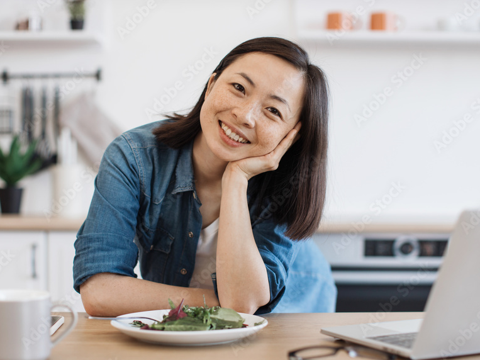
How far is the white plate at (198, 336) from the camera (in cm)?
76.0
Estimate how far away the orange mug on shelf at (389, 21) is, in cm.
261.5
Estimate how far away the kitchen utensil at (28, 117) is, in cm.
273.2
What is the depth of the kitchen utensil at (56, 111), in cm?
273.4
